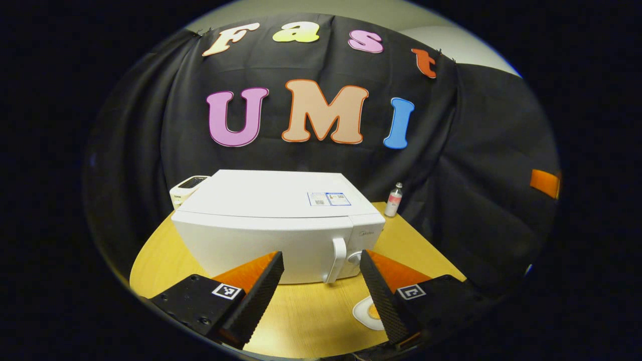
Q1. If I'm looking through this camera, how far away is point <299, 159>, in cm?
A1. 70.2 cm.

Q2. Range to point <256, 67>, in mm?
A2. 506 mm.

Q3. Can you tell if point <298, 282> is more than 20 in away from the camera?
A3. Nope.

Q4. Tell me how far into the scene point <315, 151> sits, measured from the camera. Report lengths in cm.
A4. 69.6 cm.

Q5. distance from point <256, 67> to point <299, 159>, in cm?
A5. 56.1 cm.

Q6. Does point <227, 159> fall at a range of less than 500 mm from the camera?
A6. Nope.

